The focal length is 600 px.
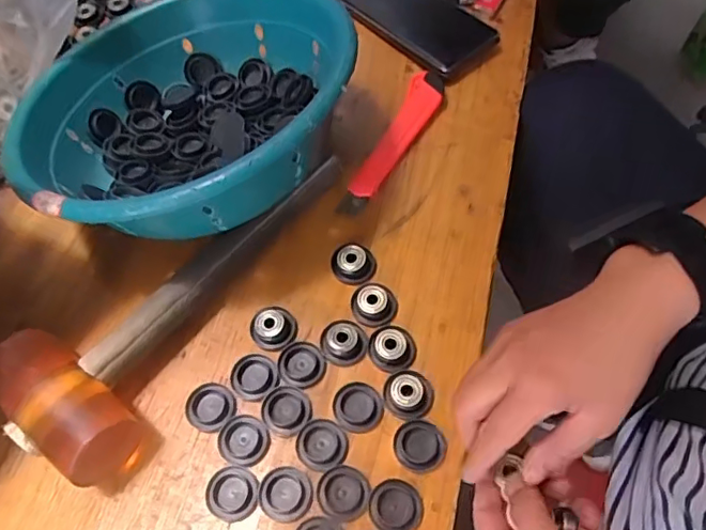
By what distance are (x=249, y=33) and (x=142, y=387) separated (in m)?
0.320

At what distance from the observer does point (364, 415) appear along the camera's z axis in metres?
0.408

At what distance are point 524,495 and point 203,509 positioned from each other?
0.200 metres

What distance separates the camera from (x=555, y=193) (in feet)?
2.075

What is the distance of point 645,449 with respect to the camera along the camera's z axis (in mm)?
439

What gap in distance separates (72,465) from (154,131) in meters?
0.286

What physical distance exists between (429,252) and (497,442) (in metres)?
0.174

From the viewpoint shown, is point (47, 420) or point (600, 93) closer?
point (47, 420)

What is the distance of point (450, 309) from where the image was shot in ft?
1.456

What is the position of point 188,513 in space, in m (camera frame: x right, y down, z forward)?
(-0.105, 0.159, 0.386)

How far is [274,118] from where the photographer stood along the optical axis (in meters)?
0.508

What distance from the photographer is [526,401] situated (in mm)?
325

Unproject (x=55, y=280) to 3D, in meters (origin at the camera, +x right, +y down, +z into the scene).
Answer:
(-0.245, 0.013, 0.497)

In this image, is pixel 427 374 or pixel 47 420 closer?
pixel 47 420

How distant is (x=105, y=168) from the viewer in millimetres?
516

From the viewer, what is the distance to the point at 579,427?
1.075 ft

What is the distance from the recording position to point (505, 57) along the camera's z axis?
1.858 feet

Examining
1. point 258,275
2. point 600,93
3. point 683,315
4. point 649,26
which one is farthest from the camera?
point 649,26

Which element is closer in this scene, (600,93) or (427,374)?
(427,374)

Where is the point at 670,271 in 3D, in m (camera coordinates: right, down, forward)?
(0.172, 0.004, 0.328)

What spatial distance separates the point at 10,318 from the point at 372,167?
0.313m

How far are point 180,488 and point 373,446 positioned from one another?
130mm

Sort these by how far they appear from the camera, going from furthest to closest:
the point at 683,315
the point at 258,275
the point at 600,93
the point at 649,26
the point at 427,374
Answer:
the point at 649,26 → the point at 600,93 → the point at 258,275 → the point at 427,374 → the point at 683,315
